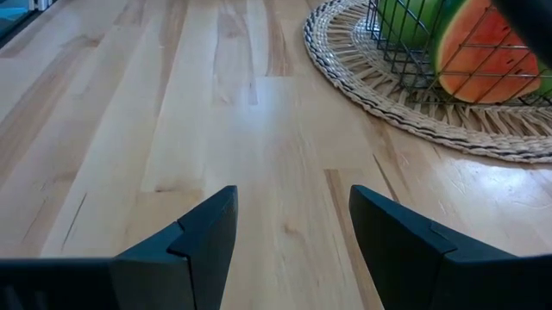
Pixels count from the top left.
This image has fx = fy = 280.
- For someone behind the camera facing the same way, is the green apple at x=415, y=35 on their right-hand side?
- yes
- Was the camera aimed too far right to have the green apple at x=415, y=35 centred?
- no
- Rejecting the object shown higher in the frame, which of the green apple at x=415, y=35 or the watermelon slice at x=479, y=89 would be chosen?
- the watermelon slice
